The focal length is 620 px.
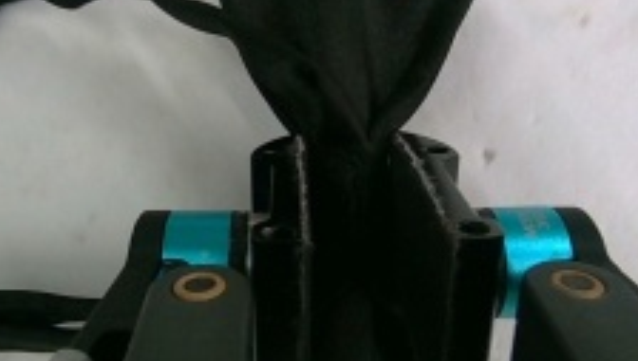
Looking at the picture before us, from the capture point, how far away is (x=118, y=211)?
12.3 centimetres

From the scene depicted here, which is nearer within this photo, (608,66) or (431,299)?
(431,299)

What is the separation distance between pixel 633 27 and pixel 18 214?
132mm

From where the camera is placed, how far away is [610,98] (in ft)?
0.422

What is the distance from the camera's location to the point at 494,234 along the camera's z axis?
76 mm

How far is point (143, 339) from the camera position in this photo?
0.198 ft

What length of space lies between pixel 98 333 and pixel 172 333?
13 mm

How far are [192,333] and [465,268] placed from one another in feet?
0.112

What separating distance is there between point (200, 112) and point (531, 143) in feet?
0.220

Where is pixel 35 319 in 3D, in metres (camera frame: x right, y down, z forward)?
(-0.046, 0.023, 0.098)

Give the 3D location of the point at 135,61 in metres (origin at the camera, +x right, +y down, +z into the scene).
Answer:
(-0.038, -0.025, 0.126)

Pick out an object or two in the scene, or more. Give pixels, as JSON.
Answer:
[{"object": "black bow tie", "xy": [351, 7]}]

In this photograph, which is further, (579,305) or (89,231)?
(89,231)

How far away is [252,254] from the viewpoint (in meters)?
0.078

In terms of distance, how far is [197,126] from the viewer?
4.94 inches

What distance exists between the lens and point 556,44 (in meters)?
0.129

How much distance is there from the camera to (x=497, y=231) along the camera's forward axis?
7.7cm
